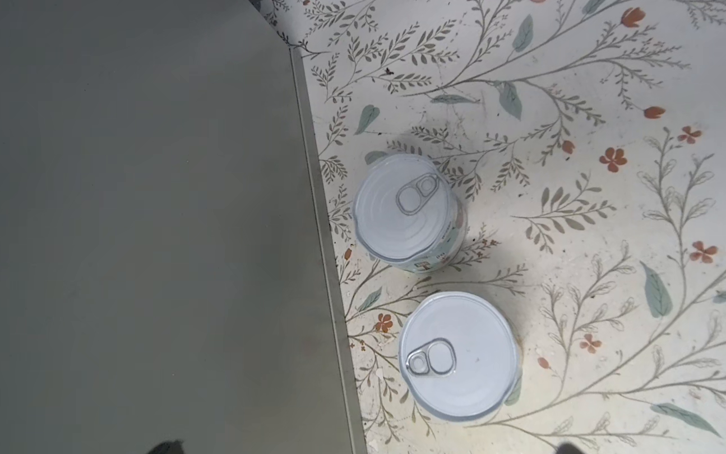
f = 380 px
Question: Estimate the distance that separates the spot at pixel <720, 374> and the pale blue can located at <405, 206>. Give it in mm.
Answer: 218 mm

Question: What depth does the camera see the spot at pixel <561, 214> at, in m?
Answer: 0.282 m

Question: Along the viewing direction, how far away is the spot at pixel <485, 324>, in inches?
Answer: 9.0 in

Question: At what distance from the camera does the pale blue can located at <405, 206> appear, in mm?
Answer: 272 mm

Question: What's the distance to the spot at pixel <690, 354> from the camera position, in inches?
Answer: 9.1 in

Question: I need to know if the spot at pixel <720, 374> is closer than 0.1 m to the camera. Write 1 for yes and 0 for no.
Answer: 0

